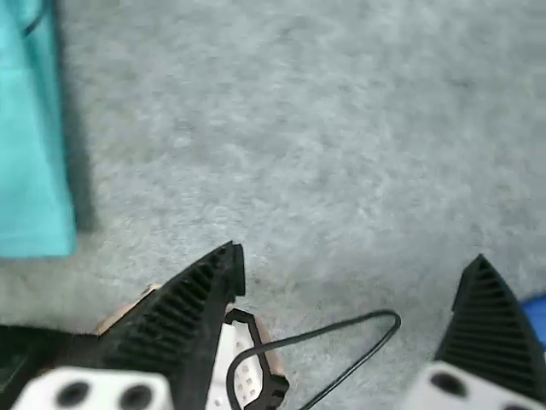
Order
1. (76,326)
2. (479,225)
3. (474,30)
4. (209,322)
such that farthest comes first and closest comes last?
(76,326) → (479,225) → (474,30) → (209,322)

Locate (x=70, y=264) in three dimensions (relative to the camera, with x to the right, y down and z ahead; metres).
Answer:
(-0.123, 0.040, 0.242)

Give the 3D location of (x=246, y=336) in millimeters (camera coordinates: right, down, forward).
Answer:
(-15, 91, 257)

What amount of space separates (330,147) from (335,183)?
21 mm

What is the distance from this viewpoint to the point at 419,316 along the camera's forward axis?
25.2 cm

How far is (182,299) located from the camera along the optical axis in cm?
10.4

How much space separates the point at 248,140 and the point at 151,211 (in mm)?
72

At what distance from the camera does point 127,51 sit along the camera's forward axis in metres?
0.19

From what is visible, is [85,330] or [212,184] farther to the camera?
[85,330]

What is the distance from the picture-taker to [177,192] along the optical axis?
221mm

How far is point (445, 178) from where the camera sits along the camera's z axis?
21.3 cm

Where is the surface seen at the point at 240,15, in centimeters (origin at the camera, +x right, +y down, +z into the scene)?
(-1.3, -8.7, 18.3)

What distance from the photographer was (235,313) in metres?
0.25

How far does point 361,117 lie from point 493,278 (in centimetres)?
11.6

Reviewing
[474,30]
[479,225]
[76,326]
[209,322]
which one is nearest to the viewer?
[209,322]

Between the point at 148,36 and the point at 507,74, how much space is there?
0.578 feet

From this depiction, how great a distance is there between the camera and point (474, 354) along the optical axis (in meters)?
0.08

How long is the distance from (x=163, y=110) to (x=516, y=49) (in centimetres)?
17.6

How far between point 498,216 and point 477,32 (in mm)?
102

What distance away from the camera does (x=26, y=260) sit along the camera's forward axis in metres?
0.24

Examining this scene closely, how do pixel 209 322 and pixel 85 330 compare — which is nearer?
pixel 209 322

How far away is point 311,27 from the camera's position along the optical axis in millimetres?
185

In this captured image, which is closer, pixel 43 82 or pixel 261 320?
pixel 43 82
